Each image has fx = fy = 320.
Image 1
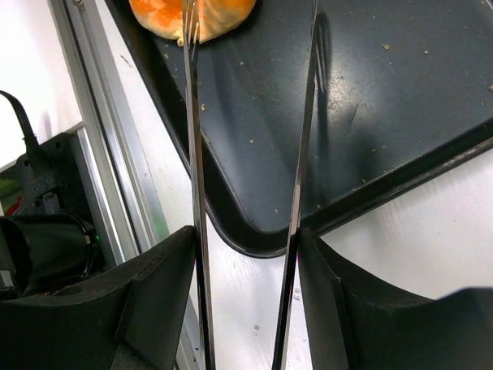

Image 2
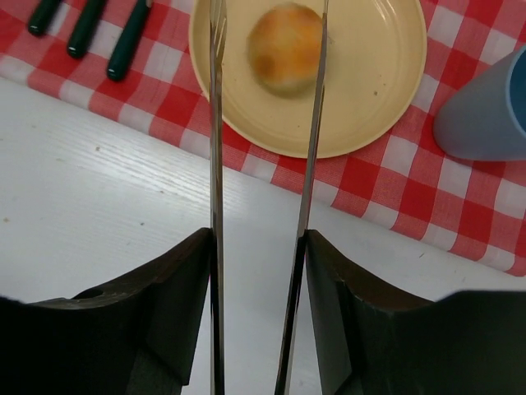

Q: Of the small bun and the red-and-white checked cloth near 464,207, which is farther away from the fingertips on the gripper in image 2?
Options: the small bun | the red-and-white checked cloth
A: the red-and-white checked cloth
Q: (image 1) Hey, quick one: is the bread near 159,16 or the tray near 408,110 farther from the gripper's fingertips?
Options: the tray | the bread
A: the bread
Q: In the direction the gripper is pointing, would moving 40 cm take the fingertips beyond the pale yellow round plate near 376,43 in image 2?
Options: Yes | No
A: Yes
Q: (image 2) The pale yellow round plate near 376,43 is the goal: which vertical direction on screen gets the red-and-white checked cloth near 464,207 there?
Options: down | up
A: up
